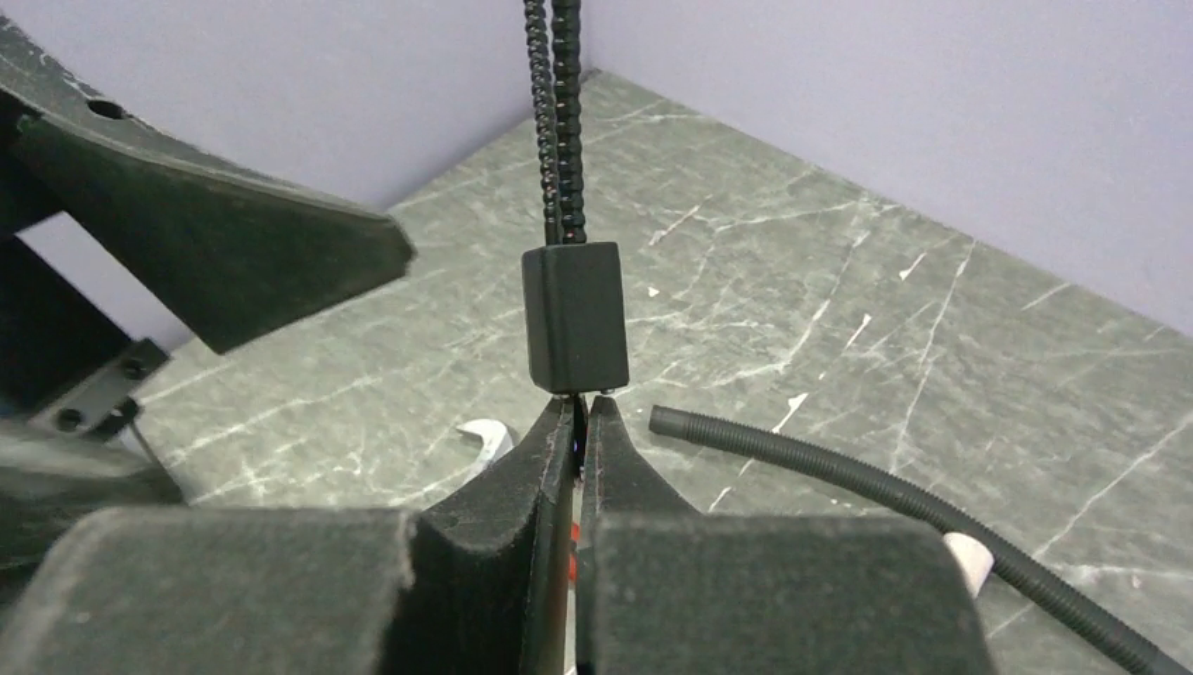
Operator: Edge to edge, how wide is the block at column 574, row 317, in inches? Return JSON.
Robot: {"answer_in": 0.9}
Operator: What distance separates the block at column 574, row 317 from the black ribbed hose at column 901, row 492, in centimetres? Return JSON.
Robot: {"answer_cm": 42.0}
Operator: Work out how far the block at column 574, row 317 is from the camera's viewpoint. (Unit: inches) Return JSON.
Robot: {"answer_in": 5.0}
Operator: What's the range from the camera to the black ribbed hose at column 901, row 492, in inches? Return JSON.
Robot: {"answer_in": 18.0}
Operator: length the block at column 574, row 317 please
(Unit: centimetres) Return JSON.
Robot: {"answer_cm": 3.1}
